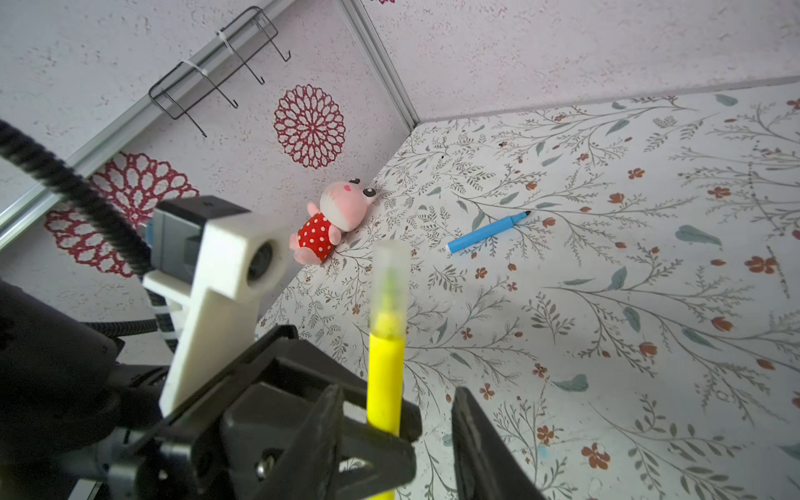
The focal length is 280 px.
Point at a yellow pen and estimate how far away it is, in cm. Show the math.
Position in the image: (390, 389)
Endpoints: (370, 336), (405, 338)
Apparent size = √((405 - 370)² + (338 - 336)²) = 35 px
Actual size ≈ 1.4 cm
Distance = focal length × actual size / apparent size = 280 × 1.4 / 35 = 11.2 cm
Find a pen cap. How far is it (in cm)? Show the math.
Position in the image: (398, 268)
Endpoints: (373, 288), (408, 290)
Apparent size = √((408 - 373)² + (290 - 288)²) = 35 px
Actual size ≈ 1.4 cm
Distance = focal length × actual size / apparent size = 280 × 1.4 / 35 = 11.2 cm
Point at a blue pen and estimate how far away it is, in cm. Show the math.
Position in the image: (501, 224)
Endpoints: (448, 248), (530, 212)
Apparent size = √((530 - 448)² + (248 - 212)²) = 90 px
Actual size ≈ 11.9 cm
Distance = focal length × actual size / apparent size = 280 × 11.9 / 90 = 37.0 cm
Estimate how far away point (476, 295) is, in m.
0.355
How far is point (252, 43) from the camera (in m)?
0.528
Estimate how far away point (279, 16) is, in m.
0.561
